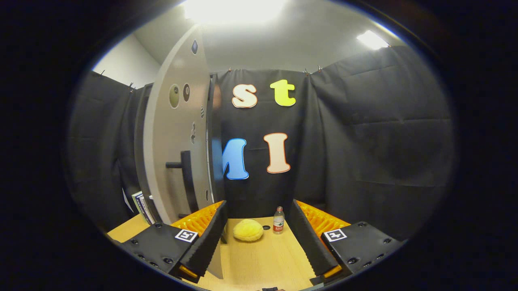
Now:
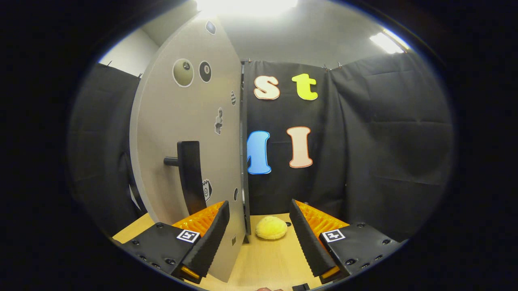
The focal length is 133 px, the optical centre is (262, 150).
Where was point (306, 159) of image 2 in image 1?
[284, 164]
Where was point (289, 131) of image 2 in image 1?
[265, 137]
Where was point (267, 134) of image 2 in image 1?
[243, 141]
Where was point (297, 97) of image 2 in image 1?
[275, 104]
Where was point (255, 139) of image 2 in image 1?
[232, 146]
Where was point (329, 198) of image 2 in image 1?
[313, 201]
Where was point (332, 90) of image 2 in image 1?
[311, 94]
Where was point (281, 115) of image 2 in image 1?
[258, 122]
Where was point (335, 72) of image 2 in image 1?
[314, 76]
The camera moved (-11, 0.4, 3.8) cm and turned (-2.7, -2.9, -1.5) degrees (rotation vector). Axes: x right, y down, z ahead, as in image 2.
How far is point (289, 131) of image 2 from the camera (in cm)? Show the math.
Match in image 1: (265, 137)
Lens distortion: small
Without the rotation = (265, 137) rotated by (2.7, 2.9, 1.5) degrees = (272, 131)
Parallax in x = 272 − 289 = -17 px
Pixels from centre = 272 − 262 = 10 px
Depth = (focal length × move right − pixels from centre × move ahead) / parallax = (133 × (-11) − 10 × 3.8) / (-17) = (-1463 − 38) / (-17) = -1501 / (-17) = 88.3 cm
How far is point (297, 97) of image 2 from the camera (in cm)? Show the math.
Match in image 1: (275, 104)
Lens distortion: too large to triangulate
Estimated depth ≈ 89.7 cm
